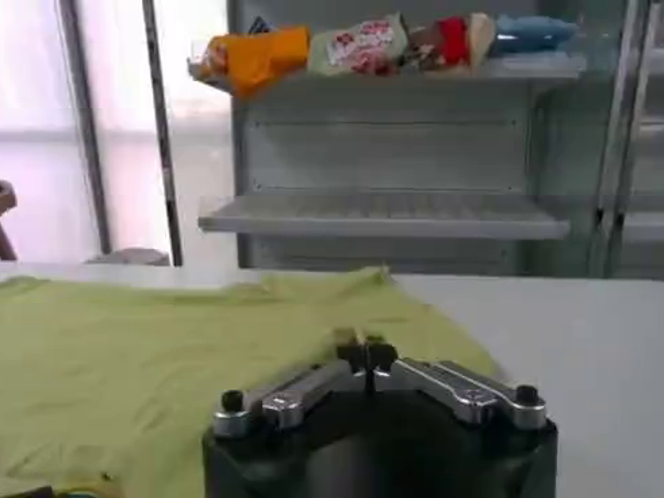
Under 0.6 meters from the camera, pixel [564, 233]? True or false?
false

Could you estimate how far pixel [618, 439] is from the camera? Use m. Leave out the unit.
0.260

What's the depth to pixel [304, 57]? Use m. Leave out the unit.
0.987

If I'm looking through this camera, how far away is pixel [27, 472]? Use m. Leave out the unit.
0.249

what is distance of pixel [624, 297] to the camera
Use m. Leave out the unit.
0.461

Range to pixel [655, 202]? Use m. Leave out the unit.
1.135

